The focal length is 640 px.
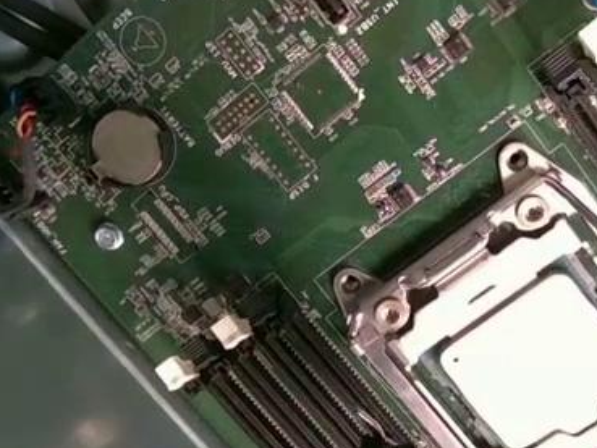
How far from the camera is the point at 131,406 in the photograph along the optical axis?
0.193 meters

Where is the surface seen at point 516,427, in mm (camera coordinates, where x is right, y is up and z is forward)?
(62, -58, 176)

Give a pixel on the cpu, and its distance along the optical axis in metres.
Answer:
[546, 359], 0.170 metres

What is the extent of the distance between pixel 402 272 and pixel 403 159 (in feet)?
0.102

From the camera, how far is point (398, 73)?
0.169m

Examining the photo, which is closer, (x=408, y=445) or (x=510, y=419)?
(x=408, y=445)

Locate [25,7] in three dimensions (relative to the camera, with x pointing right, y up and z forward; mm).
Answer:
(-78, 62, 194)

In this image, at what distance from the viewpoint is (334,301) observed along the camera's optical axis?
0.607 feet

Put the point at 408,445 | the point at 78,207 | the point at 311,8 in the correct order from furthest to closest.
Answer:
the point at 78,207 > the point at 311,8 > the point at 408,445

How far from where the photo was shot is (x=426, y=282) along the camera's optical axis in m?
0.173

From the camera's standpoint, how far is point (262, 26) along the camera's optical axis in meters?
0.173

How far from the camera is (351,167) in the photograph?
17.6 centimetres

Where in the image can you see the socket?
(400,319)

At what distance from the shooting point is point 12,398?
0.202 metres

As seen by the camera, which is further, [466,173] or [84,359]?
[84,359]

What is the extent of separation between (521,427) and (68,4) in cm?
18.1

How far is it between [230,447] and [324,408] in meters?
0.034

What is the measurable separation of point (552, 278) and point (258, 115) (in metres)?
0.091

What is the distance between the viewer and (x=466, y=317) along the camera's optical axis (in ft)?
0.563
